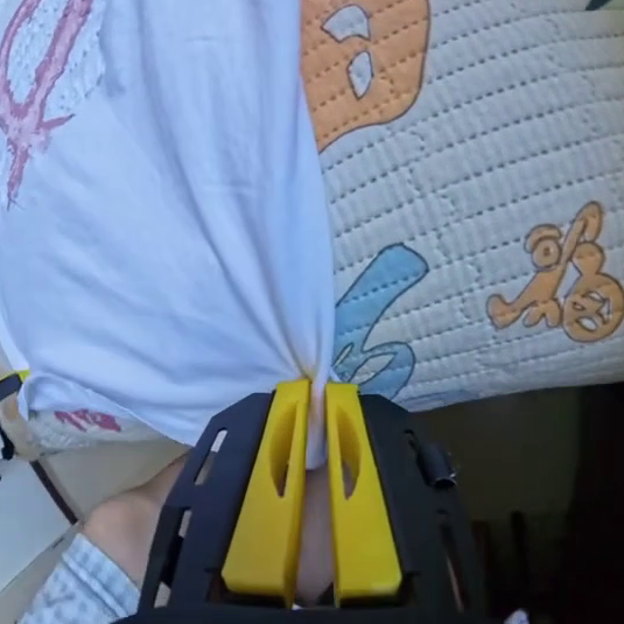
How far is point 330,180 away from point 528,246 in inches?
3.00

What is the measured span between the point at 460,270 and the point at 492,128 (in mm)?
53

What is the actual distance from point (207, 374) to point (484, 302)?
143 mm

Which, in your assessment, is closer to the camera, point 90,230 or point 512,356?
point 512,356

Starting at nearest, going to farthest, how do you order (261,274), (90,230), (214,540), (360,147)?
(214,540), (360,147), (261,274), (90,230)

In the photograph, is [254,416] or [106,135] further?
[106,135]

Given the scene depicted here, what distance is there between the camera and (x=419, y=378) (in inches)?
5.68

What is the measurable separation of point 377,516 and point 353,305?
0.089 m

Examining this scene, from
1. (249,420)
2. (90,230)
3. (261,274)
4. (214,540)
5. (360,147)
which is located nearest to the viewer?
(214,540)

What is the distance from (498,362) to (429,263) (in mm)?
52

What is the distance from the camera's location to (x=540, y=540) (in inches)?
19.27

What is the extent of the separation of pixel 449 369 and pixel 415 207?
0.069m

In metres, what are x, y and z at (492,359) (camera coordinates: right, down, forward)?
(0.076, 0.017, 0.126)

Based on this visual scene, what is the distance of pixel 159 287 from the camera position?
6.70 inches

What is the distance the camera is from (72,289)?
20.0 cm

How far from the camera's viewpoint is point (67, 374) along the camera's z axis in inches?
8.56

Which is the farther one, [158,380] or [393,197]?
[158,380]

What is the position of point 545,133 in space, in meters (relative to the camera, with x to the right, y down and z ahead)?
(0.078, -0.067, 0.091)

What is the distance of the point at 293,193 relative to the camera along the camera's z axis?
5.19 inches

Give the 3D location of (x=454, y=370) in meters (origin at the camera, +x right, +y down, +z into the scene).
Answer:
(0.063, 0.024, 0.136)

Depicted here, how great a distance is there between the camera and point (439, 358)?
0.134 meters

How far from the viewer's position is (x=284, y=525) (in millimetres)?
61

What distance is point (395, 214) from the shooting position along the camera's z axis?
0.120 meters
